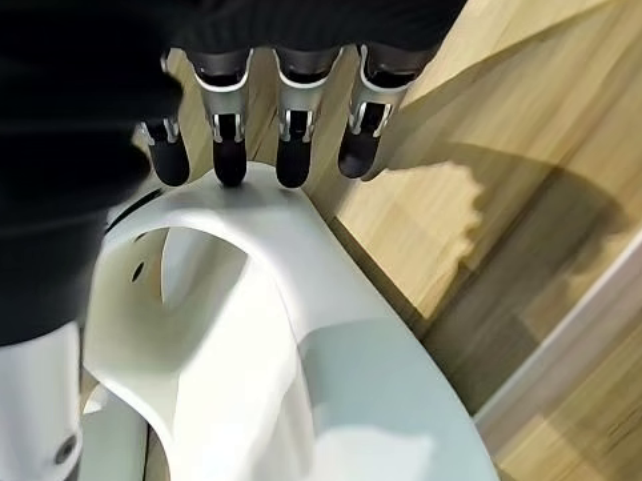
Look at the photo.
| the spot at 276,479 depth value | 5.6 in |
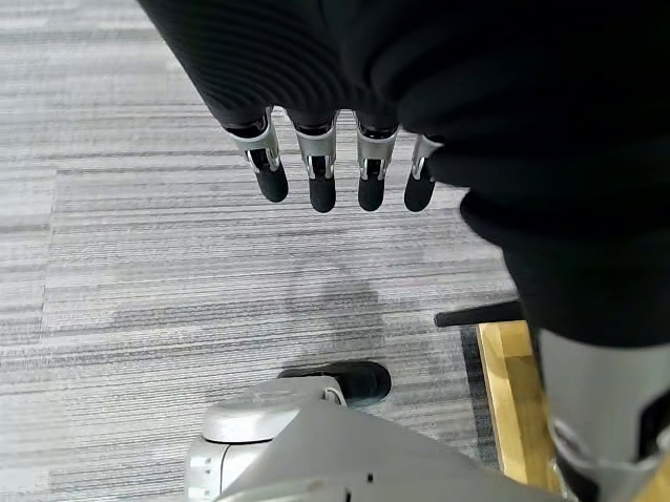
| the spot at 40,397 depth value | 19.4 in |
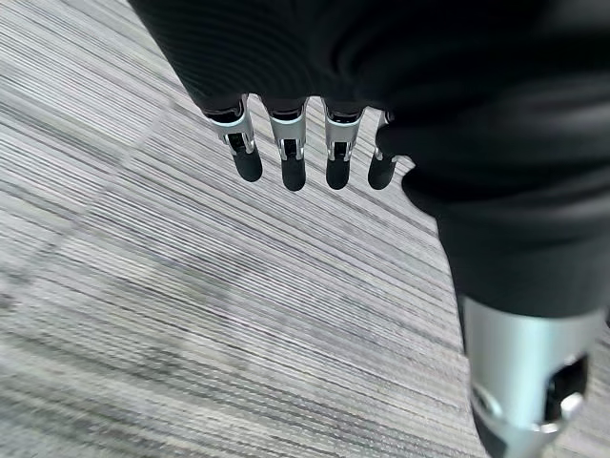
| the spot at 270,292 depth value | 11.5 in |
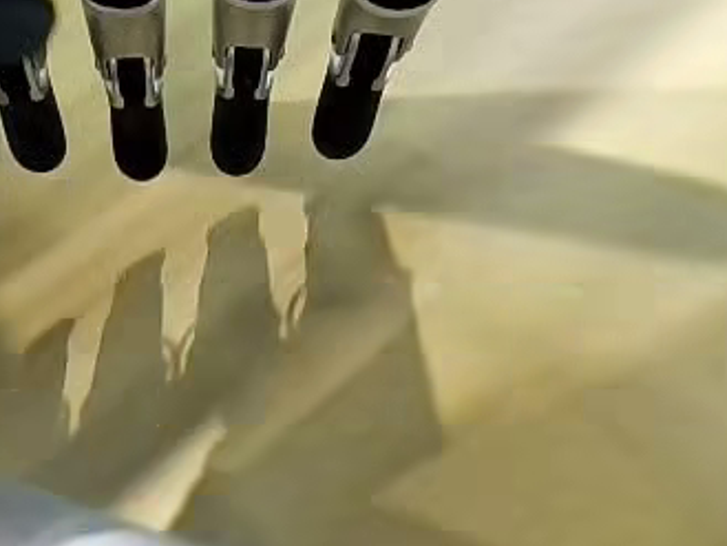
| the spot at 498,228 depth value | 7.8 in |
